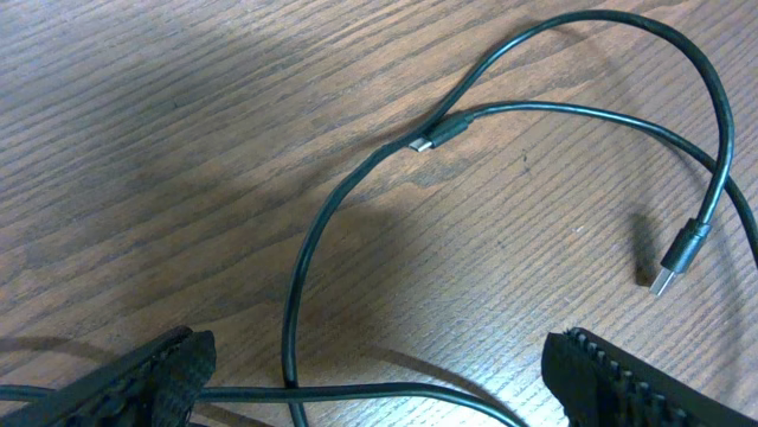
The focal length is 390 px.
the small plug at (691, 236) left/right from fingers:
right: 13.1 cm
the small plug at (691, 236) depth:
16.0 cm
